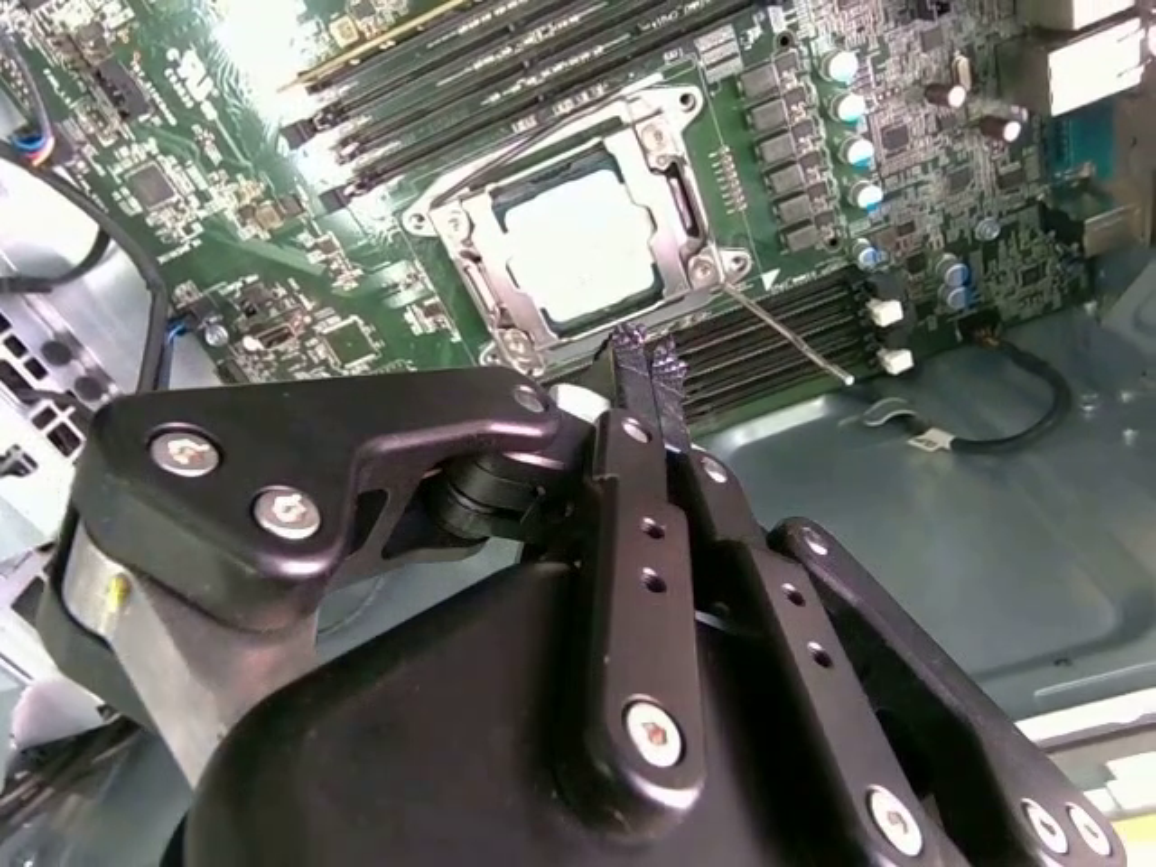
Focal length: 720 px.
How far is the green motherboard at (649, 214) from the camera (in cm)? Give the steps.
Physical size ≈ 31.0 cm
Edges: (116, 214), (1046, 214)
Size in pixels = 1046 - 116 = 930 px
Depth = focal length · physical size / size in pixels = 720 · 31.0 / 930 = 24.0 cm
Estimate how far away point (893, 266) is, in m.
0.247
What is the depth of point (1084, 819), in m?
0.080
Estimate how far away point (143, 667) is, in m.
0.070
